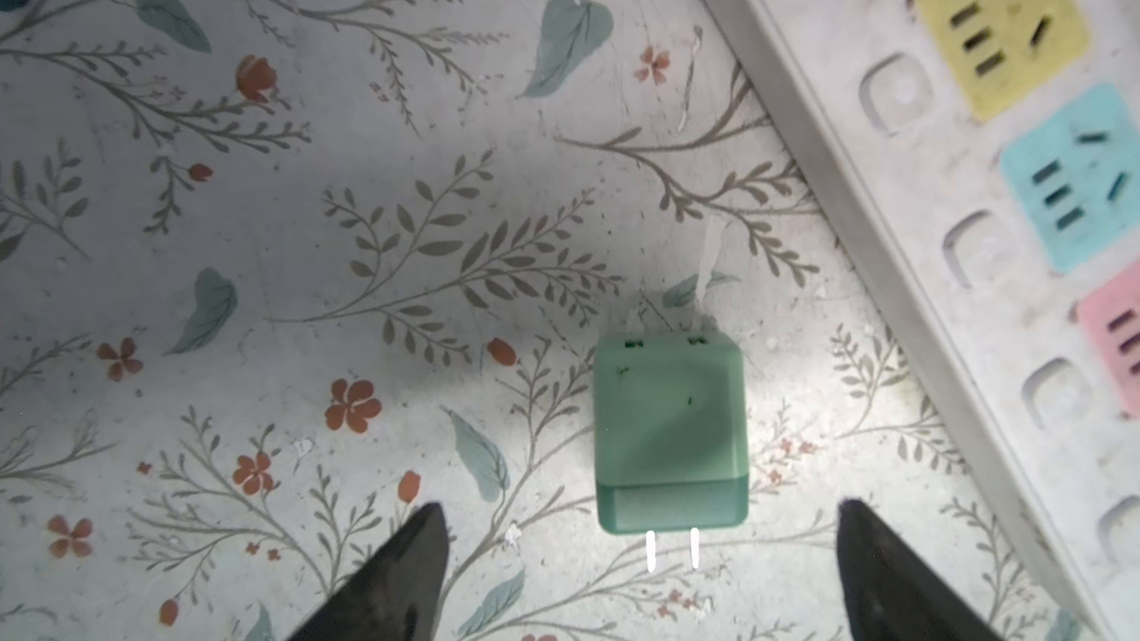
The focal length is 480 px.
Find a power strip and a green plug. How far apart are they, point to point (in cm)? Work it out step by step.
Power strip: at (937, 179), depth ≈ 11.7 cm
Green plug: at (669, 435), depth ≈ 12.3 cm
Offset across the image ≈ 8.9 cm
Depth offset = 12.3 - 11.7 = 0.6 cm
Total distance = √(offset across the image² + depth offset²) = √(8.9² + 0.6²) = 8.9 cm
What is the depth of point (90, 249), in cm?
13.8
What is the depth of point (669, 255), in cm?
14.6
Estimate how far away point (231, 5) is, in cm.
13.5
